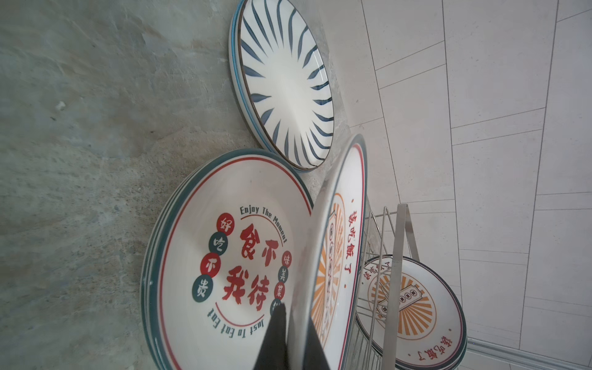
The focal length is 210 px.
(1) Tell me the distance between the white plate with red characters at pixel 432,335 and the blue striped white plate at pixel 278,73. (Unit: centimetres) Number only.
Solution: 44.5
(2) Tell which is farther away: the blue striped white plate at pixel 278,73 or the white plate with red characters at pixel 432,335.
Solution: white plate with red characters
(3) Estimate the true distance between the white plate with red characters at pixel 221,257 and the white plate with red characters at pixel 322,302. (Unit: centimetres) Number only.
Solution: 8.7
